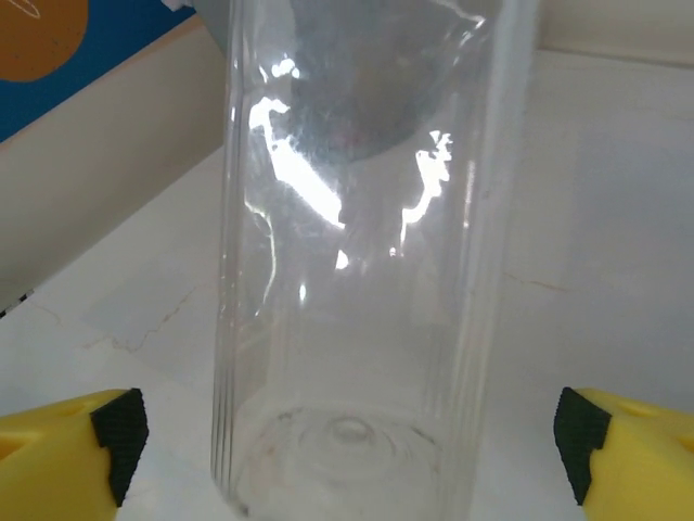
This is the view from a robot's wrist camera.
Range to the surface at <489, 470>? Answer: The depth of the surface at <489, 470> is 25.1 centimeters.
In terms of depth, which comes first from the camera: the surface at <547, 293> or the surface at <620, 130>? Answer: For the surface at <547, 293> versus the surface at <620, 130>, closer to the camera is the surface at <547, 293>.
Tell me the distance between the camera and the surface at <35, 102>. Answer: The camera's distance to the surface at <35, 102> comes out to 49.7 centimeters.
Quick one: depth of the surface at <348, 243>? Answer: The range from the camera to the surface at <348, 243> is 38.9 centimeters.
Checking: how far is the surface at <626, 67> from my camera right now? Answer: The depth at the surface at <626, 67> is 43.1 centimeters.
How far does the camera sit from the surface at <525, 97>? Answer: The depth of the surface at <525, 97> is 45.2 centimeters.
